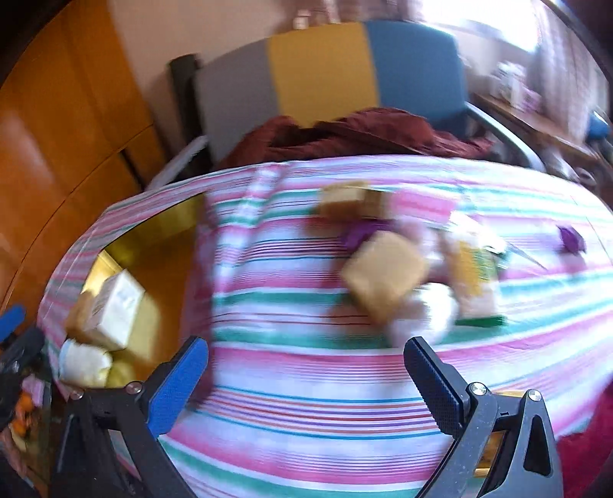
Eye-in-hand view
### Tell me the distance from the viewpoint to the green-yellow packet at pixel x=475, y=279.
177 mm

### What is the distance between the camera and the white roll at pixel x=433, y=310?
160 mm

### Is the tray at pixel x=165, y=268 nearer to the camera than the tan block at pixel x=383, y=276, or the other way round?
the tan block

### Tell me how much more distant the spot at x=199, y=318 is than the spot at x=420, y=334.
44 mm

